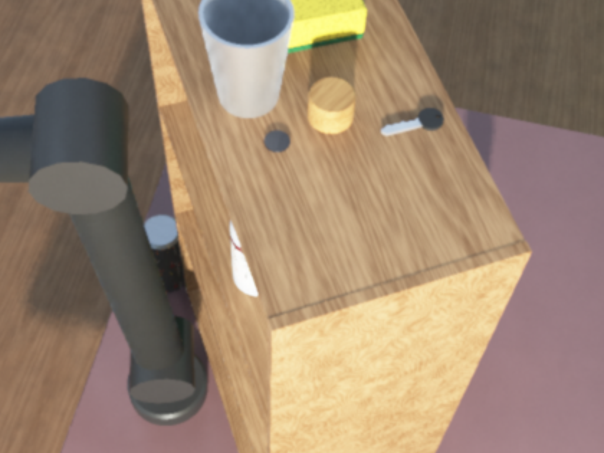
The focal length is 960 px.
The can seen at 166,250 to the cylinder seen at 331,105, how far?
Around 0.61 meters.
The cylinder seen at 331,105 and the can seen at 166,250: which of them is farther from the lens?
That's the can.
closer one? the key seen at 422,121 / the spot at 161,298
The key seen at 422,121 sits closer.
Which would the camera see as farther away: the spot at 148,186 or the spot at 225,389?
The spot at 148,186.
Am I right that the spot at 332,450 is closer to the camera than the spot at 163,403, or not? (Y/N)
Y.
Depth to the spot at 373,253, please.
Estimated at 0.68 meters.
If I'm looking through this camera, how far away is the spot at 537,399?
It's roughly 1.31 meters from the lens.
